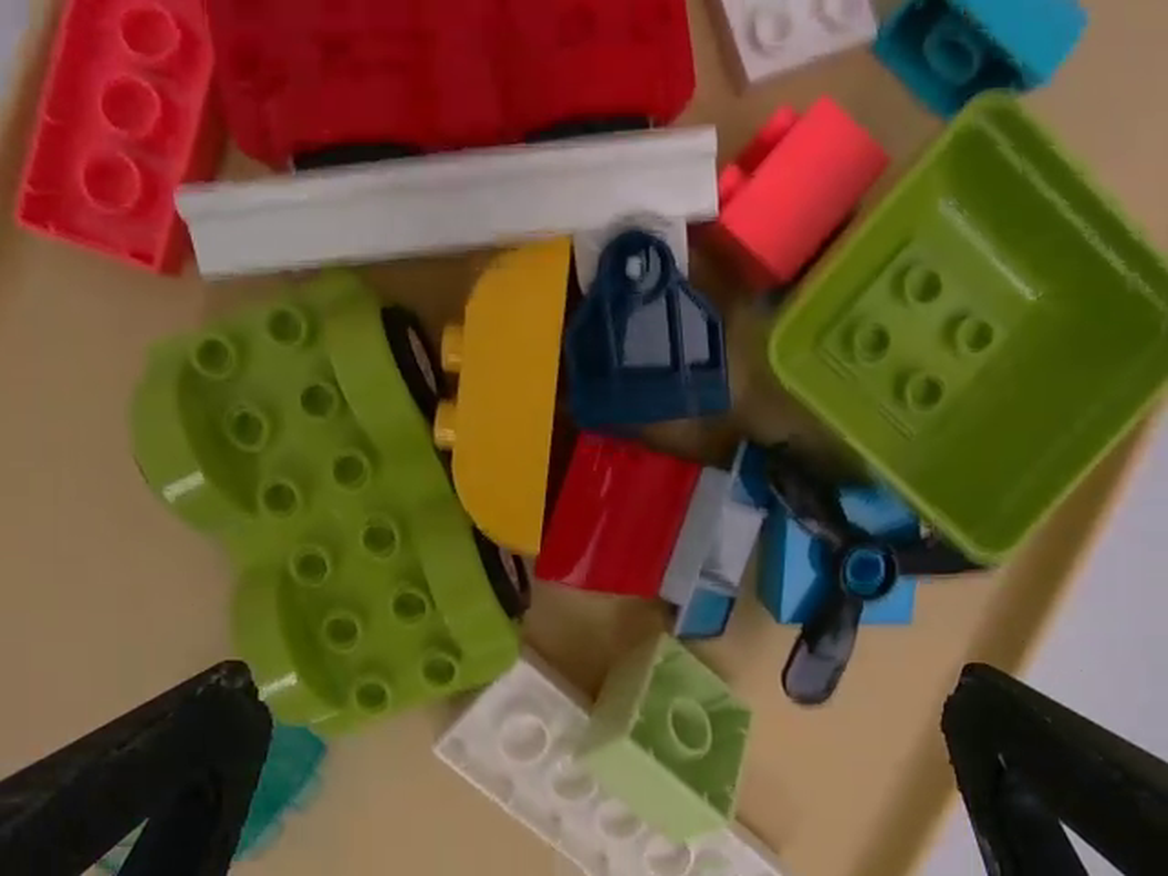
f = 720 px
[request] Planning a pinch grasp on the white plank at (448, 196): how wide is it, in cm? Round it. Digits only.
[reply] 2
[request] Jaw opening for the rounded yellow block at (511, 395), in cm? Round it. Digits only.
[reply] 2
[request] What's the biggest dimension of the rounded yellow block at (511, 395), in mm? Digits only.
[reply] 58
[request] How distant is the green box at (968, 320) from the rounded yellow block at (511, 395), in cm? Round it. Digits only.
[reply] 10
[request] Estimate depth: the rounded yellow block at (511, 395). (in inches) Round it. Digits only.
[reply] 6
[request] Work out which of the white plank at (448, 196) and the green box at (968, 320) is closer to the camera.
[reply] white plank
